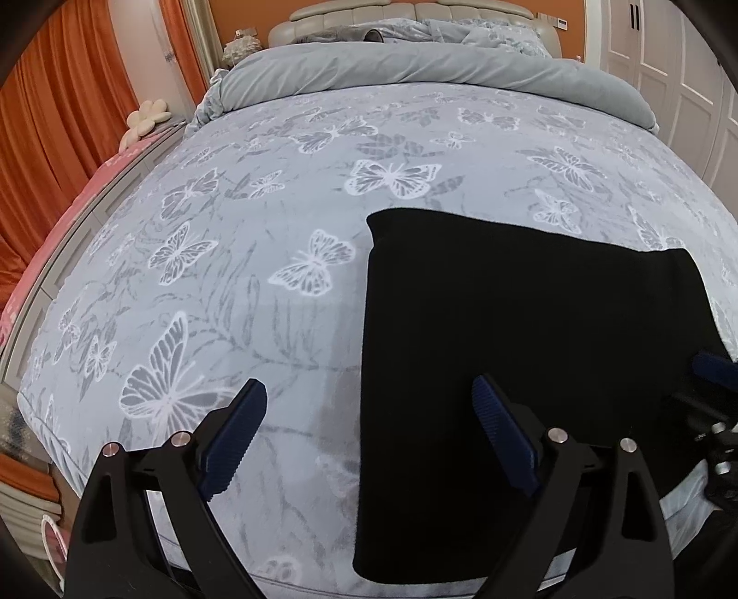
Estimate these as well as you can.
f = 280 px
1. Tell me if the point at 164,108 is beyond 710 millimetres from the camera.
Yes.
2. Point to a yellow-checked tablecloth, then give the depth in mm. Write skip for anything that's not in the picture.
skip
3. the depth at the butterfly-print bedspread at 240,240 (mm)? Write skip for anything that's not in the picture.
I'd estimate 282 millimetres.
